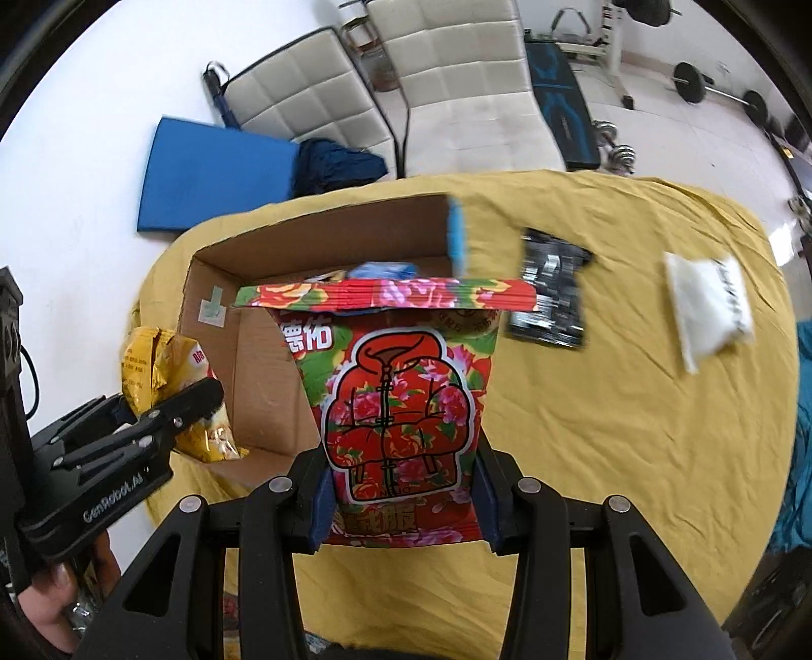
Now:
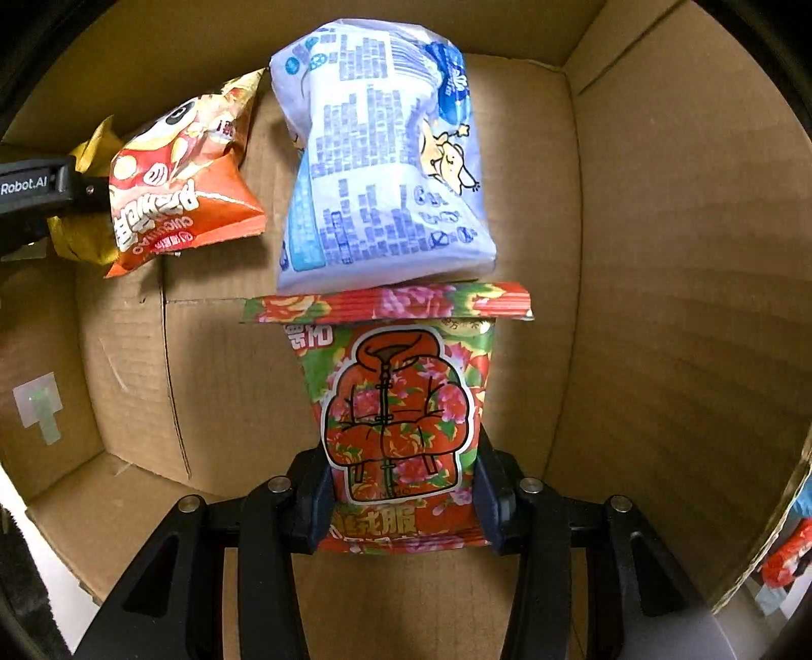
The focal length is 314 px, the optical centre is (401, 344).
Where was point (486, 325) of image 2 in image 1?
moved
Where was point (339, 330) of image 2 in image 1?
moved
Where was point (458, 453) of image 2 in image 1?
moved
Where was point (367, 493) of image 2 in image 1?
moved
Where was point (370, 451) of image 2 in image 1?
moved
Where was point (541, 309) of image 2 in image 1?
hidden
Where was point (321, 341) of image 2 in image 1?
moved
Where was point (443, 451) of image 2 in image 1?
moved
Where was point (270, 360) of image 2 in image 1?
hidden
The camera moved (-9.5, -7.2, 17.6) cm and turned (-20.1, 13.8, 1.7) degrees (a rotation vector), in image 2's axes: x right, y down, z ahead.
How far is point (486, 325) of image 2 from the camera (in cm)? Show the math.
Same point in image 1: it moved, so can't triangulate
Depth ≈ 8.5 cm
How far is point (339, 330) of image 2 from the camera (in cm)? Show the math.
Same point in image 1: it moved, so can't triangulate
Depth ≈ 8.5 cm
